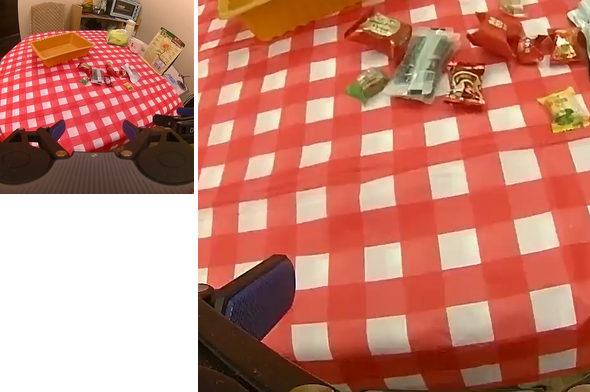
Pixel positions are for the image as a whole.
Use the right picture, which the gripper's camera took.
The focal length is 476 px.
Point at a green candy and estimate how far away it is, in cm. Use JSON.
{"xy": [367, 83], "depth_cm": 42.7}
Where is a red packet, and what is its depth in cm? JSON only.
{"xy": [380, 32], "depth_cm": 44.4}
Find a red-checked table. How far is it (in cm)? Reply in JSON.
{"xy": [451, 189], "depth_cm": 35.2}
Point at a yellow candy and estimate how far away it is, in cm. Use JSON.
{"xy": [564, 108], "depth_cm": 37.3}
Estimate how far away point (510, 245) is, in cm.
32.0
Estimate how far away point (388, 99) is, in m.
0.428
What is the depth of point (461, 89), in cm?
39.8
